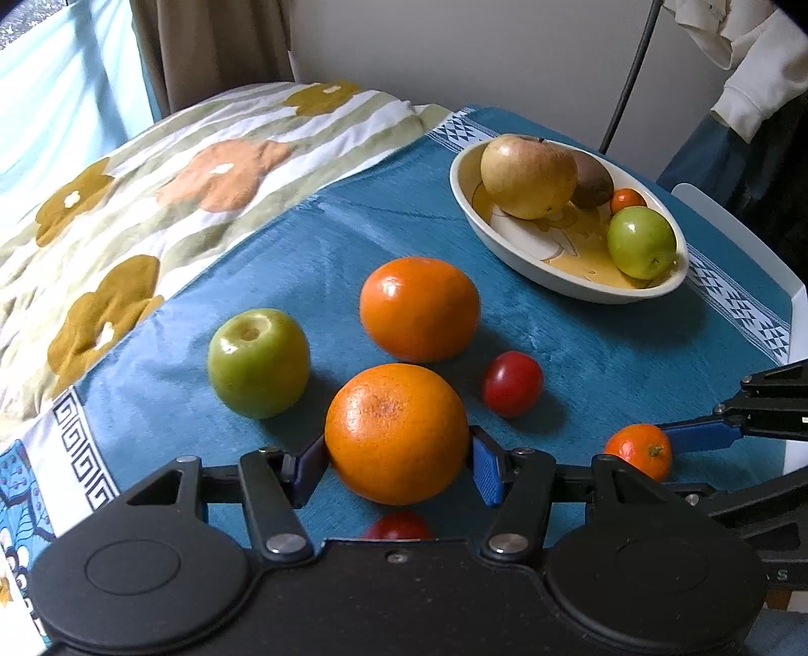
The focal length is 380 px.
Estimate the large orange at 397,427's real width, not how big it looks in the image. (Unit: cm) 5.1 cm
hey which is further back, the green apple at 259,363 or the large orange at 397,427 the green apple
